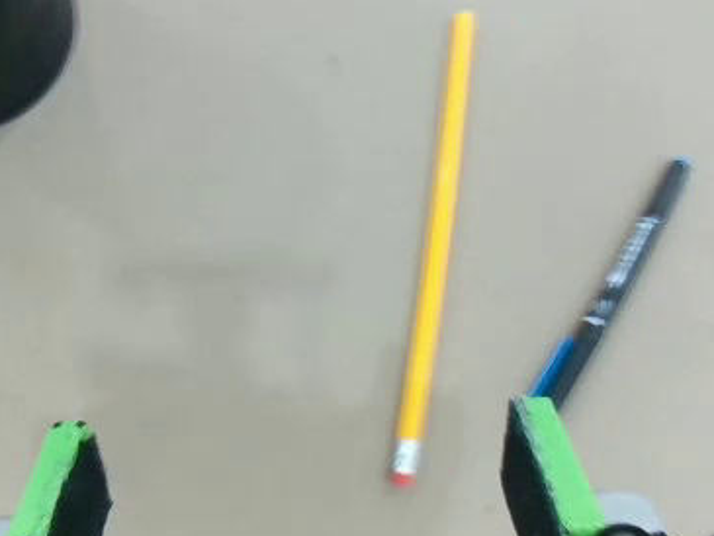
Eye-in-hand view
distance camera the spot at <527, 186>
Use cm.
Answer: 27.5cm
distance camera the pencil located at <433, 251>
Use cm.
Answer: 26.2cm
distance camera the dark blue-black pen located at <619, 278>
Use cm.
Answer: 27.5cm
distance camera the spot at <486, 44>
Use cm.
Answer: 27.6cm
distance camera the spot at <425, 360>
Use cm.
Answer: 25.8cm
distance camera the spot at <10, 446>
Use cm.
Answer: 22.6cm
How far do you reckon the spot at <556, 290> is from the pencil located at <433, 251> in cm?
Answer: 5.4cm
